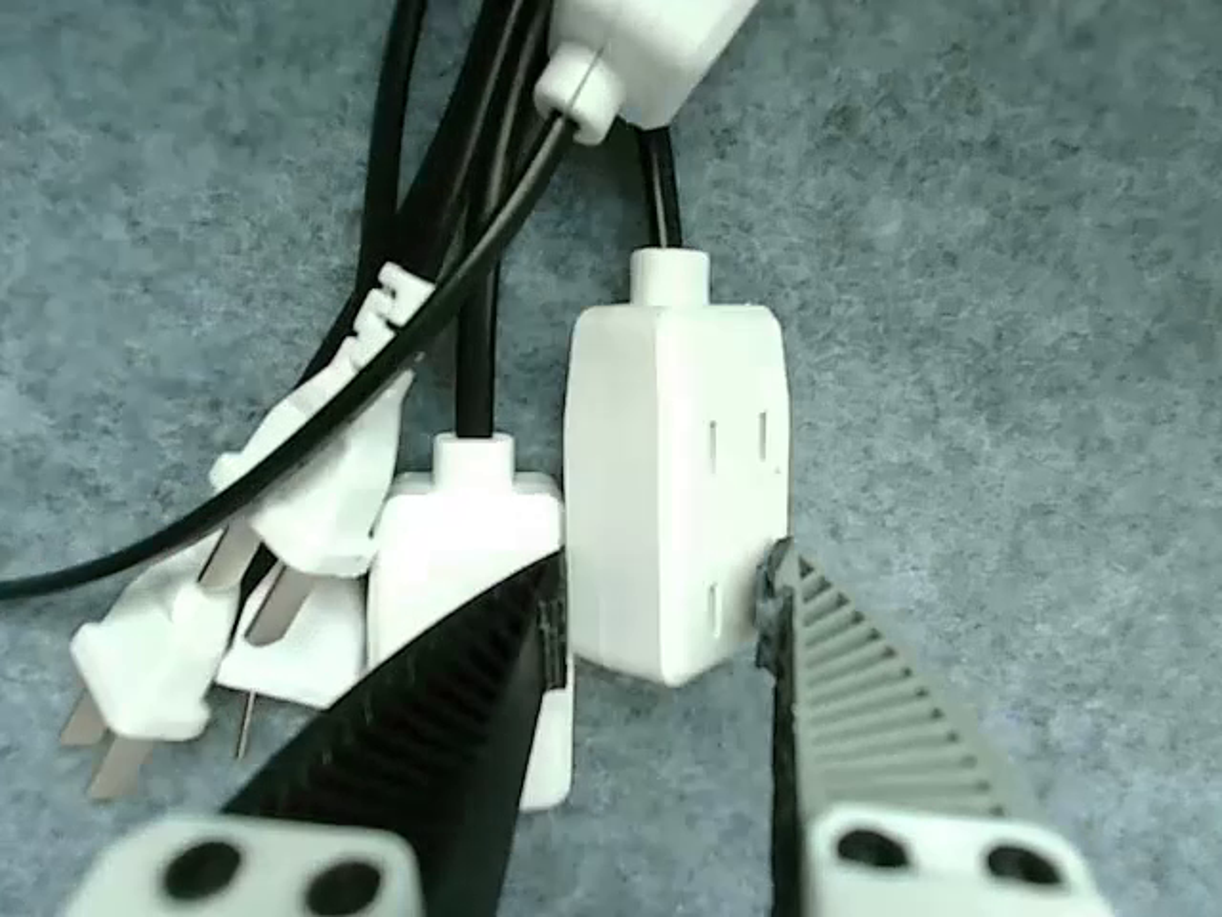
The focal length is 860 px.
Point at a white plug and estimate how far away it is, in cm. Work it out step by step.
Position in the image: (676, 405)
Endpoints: (676, 249), (676, 684)
Apparent size = 684 - 249 = 435 px
Real size ≈ 5.6 cm
Distance = focal length · real size / apparent size = 860 · 5.6 / 435 = 11.1 cm
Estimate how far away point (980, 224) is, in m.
0.126
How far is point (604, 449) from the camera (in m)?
0.113
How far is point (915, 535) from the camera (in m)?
0.138
